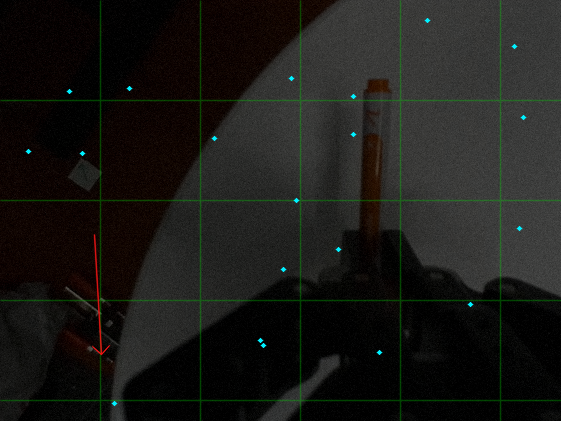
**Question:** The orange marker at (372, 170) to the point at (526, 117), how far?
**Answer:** 10 cm

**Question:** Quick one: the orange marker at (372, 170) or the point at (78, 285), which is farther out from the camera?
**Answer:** The point at (78, 285)

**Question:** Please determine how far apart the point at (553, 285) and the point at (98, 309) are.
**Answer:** 114 cm

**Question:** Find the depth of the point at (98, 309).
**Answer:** 115 cm

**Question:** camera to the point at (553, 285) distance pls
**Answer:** 22 cm

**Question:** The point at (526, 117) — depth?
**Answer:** 20 cm

